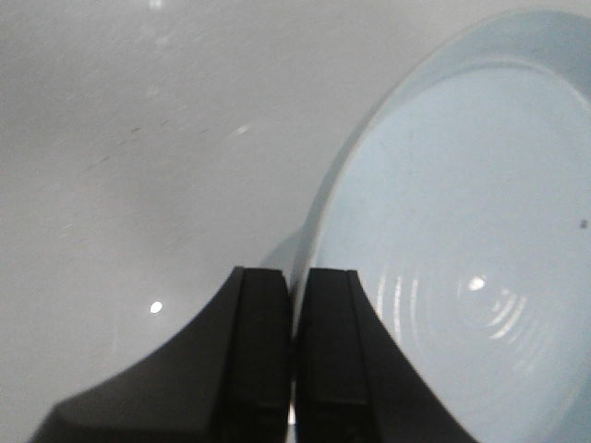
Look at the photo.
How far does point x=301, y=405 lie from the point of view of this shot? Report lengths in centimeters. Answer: 7.7 cm.
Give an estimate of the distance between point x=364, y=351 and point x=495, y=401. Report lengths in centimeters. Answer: 12.0 cm.
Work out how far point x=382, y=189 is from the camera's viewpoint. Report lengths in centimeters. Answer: 14.5 cm.
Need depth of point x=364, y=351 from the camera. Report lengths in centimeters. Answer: 8.4 cm.
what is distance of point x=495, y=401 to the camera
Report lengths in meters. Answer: 0.173 m.
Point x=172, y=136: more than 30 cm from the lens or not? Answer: No.
